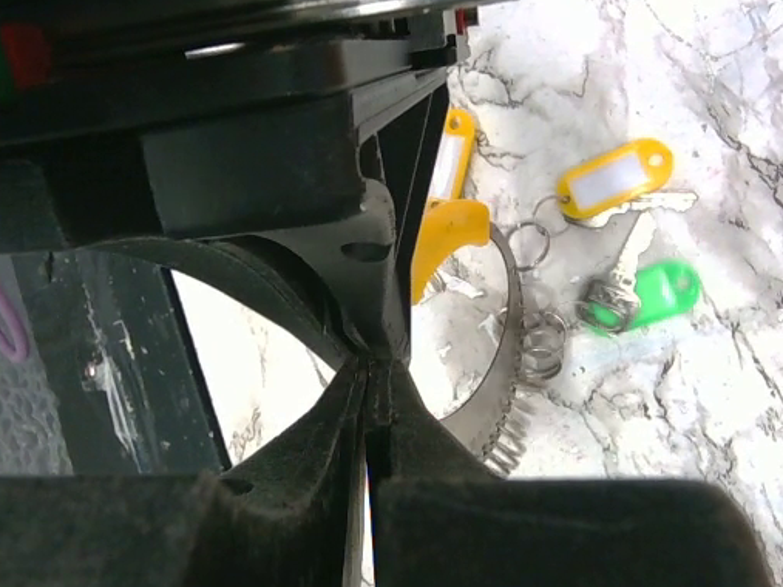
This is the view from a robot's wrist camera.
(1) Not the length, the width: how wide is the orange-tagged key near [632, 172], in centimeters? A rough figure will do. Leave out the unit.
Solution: 2
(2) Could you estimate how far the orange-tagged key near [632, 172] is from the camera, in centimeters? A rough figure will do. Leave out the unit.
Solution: 25
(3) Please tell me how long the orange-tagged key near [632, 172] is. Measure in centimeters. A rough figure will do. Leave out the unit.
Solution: 5
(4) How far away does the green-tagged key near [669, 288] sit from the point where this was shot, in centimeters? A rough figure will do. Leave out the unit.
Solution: 25
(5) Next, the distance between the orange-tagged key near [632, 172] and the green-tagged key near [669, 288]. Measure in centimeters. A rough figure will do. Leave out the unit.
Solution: 5
